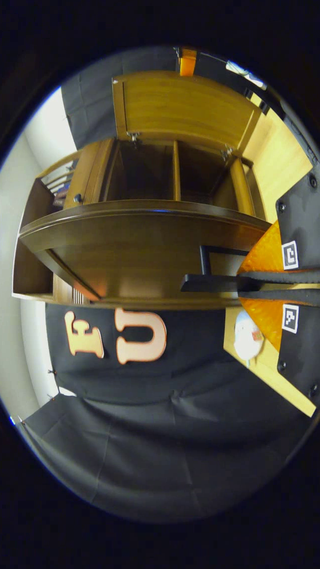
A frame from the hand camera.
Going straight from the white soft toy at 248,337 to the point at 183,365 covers 55.1cm.
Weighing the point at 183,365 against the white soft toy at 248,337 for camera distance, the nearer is the white soft toy at 248,337.
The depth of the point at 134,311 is 84.3cm.
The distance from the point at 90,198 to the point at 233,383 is 118.6cm.
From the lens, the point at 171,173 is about 48.8cm away.
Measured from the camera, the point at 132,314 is 84.3cm away.
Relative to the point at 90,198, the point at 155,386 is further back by 47.9cm.
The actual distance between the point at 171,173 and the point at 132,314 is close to 70.8cm.
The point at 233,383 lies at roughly 74.5cm from the camera.
